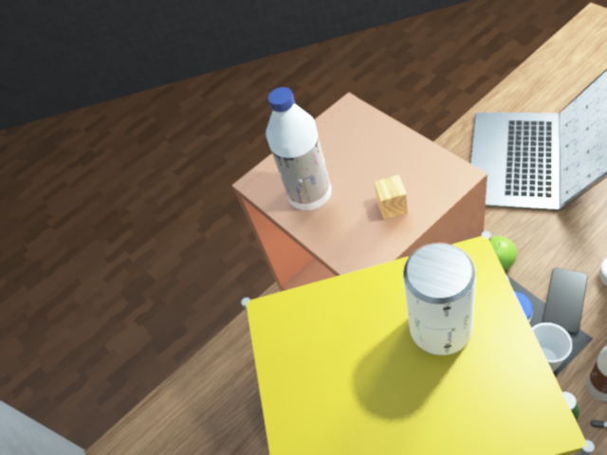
Camera distance of the phone @ <565, 300>?
A: 1.34 meters B: 0.74 meters C: 2.42 meters
A
Depth to the block @ <391, 197>, please.
A: 0.80 meters B: 2.08 meters C: 1.29 meters D: 0.50 meters
A
What is the direct line distance between the spot at pixel <219, 99> and the can @ <440, 298>?
A: 2.94 meters B: 6.03 meters
A
Distance of the can @ <440, 298> from the lens?
A: 0.21 meters B: 0.54 meters C: 0.34 meters D: 0.13 meters
B
What's the depth of the laptop @ <543, 152> in this frame?
A: 2.97 meters B: 5.60 meters C: 1.58 meters
C
Which is farther from the spot the photo was taken from, the spot at pixel <219, 99> or the spot at pixel <481, 153>?
A: the spot at pixel <219, 99> B: the spot at pixel <481, 153>
A
